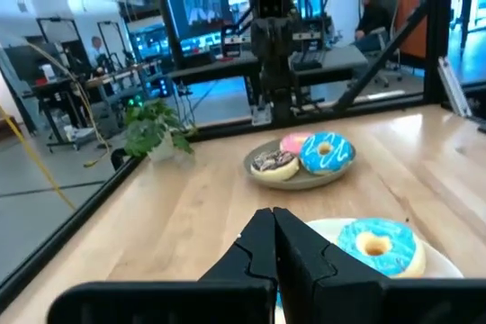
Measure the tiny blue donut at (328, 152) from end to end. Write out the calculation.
Real size ≈ 8.7 cm
Edge pixels: (301, 153), (355, 153)
Size in the image = 355 − 301 = 54 px
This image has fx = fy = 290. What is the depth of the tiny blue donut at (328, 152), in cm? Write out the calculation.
Depth = focal length × real size ÷ size in the image = 290 × 8.7 ÷ 54 = 46.7 cm
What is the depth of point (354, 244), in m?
0.28
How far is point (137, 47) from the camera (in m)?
4.69
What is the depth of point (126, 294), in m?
0.04
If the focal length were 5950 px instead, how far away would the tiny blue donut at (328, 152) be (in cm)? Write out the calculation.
Depth = focal length × real size ÷ size in the image = 5950 × 8.7 ÷ 54 = 958.6 cm
